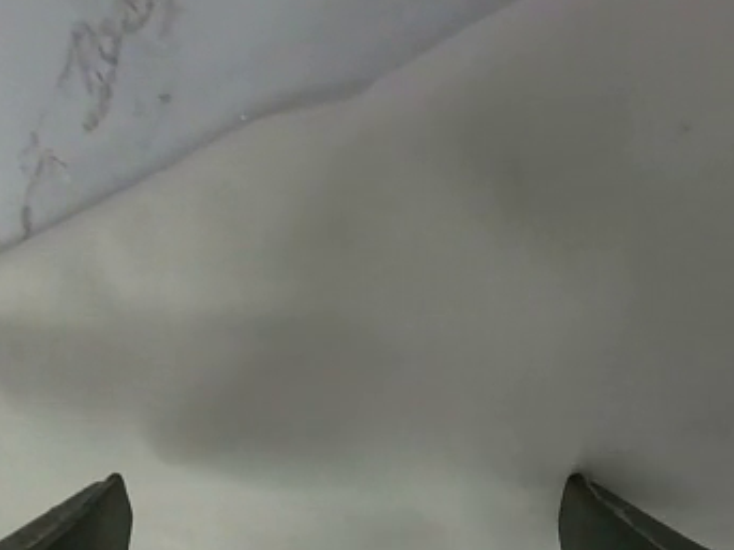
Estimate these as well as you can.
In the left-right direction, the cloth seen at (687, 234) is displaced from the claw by 56 millimetres to the right.
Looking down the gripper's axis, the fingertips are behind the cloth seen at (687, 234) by 24 millimetres.
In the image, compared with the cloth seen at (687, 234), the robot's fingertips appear lower.
